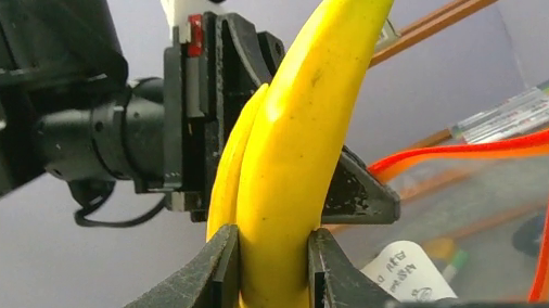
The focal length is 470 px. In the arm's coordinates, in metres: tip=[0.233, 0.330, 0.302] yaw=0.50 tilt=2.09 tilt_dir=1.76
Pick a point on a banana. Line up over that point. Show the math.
Banana: pixel (298, 130)
Going straight down, the gripper lands at: (277, 239)
Error right in the picture ≈ 0.022 m
Error up in the picture ≈ -0.012 m (as if seen from straight overhead; perspective puts the point's pixel above the landing spot)
Picture right, in the arm's axes = (cos(yaw), sin(yaw)) = (cos(0.50), sin(0.50)) = (0.878, 0.479)
Picture up, in the arm's axes = (-sin(yaw), cos(yaw)) = (-0.479, 0.878)
Move = error right · picture right + error up · picture up = 0.022 · (0.878, 0.479) + (-0.012) · (-0.479, 0.878) = (0.025, 0.000) m
New position = tip + move = (0.233, 0.330) + (0.025, 0.000) = (0.258, 0.330) m
Length of the move = √(0.025² + 0.000²) = 0.025 m
Lined up before the move (within 0.02 m)? 0.025 ≥ 0.02, so no
